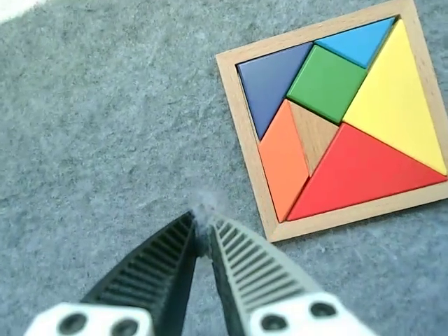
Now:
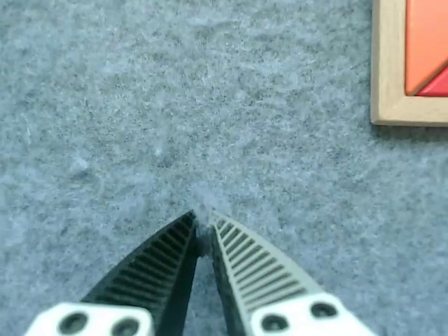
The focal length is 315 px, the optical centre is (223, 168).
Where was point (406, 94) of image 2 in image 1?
[279, 222]
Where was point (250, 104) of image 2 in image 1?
hidden
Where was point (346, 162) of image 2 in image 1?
hidden
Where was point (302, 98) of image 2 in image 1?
hidden
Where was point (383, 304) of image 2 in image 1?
out of view
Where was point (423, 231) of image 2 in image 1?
hidden
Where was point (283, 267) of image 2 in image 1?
on the gripper
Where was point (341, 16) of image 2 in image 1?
[230, 176]
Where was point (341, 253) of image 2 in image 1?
hidden
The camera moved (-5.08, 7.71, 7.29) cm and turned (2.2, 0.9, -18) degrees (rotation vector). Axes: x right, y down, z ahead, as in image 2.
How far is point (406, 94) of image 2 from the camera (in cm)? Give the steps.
Same point in image 1: (279, 222)
Lens distortion: small
Corrected for the turn = (279, 222) rotated by (-2.2, -0.9, 18) degrees = (253, 248)
Shift in y = 248 − 94 = 154 px
Pixels from centre = 248 − 168 = 80 px
Depth = (focal length × move down − pixels from centre × move ahead) ÷ shift = (315 × 7.71 − 80 × 7.29) ÷ 154 = (2428.65 − 583.2) ÷ 154 = 1845.45 ÷ 154 = 12.0 cm
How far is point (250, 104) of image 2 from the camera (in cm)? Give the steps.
Same point in image 1: hidden, so can't triangulate
Depth by eye ≈ 13.3 cm
